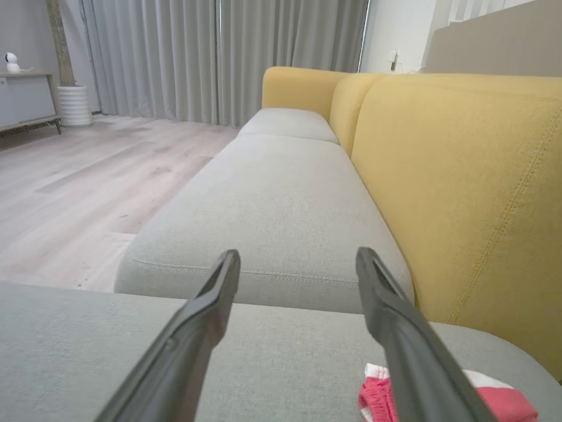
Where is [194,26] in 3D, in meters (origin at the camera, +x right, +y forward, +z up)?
(-0.919, 3.241, 1.965)

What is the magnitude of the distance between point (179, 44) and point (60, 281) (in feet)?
10.420

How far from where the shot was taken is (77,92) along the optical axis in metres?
2.813

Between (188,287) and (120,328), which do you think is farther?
(188,287)

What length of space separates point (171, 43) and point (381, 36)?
7.422 feet

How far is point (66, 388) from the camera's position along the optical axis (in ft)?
0.794

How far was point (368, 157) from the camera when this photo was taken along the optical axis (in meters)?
1.071

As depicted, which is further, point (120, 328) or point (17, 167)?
point (17, 167)

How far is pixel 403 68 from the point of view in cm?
175.7

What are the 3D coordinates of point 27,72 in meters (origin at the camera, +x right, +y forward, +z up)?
(-1.885, 2.222, 1.028)

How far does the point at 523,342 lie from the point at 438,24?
151.3cm

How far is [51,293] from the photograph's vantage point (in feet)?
1.244

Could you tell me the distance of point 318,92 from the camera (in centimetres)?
252.9

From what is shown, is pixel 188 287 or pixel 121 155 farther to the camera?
pixel 121 155

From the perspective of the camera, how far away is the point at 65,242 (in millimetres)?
1125

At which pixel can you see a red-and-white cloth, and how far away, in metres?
(374, 401), 0.225 metres

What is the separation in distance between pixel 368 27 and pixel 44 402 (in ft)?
11.644

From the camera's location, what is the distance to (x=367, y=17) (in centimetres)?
301.9
